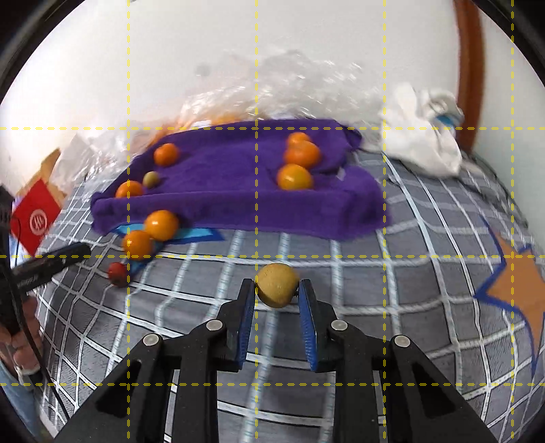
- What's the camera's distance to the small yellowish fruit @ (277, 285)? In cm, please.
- 11.6 cm.
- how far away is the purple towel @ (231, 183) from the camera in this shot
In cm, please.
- 24.4 cm.
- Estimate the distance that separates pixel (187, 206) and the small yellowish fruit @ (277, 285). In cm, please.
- 12.7 cm.
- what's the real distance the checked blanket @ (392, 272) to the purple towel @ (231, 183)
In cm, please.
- 19.7 cm.
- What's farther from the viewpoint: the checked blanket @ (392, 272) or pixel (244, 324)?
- The checked blanket @ (392, 272).
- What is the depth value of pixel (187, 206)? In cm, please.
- 19.0 cm.
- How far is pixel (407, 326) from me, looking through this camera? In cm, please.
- 11.2 cm.
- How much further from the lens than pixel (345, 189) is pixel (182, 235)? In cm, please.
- 3.9 cm.
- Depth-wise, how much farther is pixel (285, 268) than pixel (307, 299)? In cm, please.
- 2.5 cm.
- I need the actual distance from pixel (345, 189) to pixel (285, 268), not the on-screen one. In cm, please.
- 8.4 cm.
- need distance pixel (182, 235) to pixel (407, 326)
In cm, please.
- 21.3 cm.
